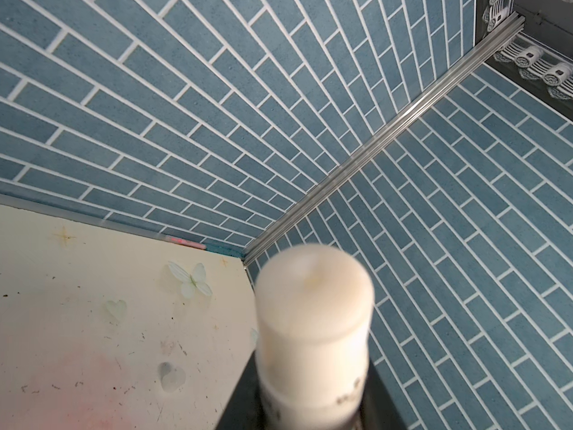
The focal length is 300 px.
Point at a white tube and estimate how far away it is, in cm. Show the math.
Position in the image: (314, 286)
Opposite edges: (258, 337), (367, 337)
Size in pixels = 367 - 258 = 109 px
Real size ≈ 2.0 cm
Distance from the camera = focal length * real size / size in pixels = 300 * 2.0 / 109 = 5.5 cm
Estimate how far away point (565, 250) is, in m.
0.595
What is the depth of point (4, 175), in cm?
45.0
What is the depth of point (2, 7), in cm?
32.9
